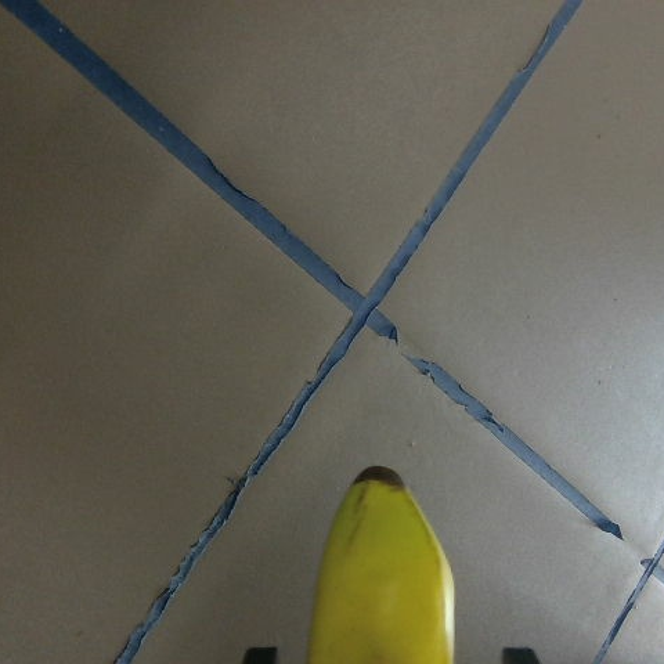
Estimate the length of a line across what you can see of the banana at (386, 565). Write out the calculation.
Real size: about 3.2 cm
Edges: (321, 565), (448, 565)
Apparent size = 448 - 321 = 127 px
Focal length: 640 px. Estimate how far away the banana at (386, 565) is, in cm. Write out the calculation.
Depth = focal length * real size / apparent size = 640 * 3.2 / 127 = 16.1 cm
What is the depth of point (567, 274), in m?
0.419
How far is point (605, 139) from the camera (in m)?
0.410
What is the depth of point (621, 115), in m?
0.413
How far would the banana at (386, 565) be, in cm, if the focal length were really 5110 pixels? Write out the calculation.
Depth = focal length * real size / apparent size = 5110 * 3.2 / 127 = 128.8 cm
